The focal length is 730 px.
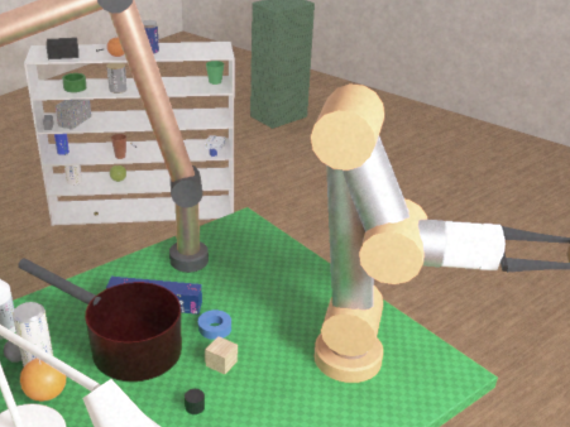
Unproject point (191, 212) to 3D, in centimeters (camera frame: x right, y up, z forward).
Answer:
(-19.0, 0.1, 148.7)

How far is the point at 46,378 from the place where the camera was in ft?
3.881

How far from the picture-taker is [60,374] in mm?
1202

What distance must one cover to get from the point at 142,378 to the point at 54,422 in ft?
0.561

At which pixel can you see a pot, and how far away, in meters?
(127,322), 1.394 meters

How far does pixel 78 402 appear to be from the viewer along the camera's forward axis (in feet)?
4.002

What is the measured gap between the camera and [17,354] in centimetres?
127.2

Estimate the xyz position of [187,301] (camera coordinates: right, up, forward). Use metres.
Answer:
(-0.189, -0.171, 1.416)

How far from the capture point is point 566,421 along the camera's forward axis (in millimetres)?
2418

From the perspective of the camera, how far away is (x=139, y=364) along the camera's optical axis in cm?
124.6

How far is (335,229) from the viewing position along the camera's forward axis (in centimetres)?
116.7

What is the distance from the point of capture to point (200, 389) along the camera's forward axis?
1221 millimetres
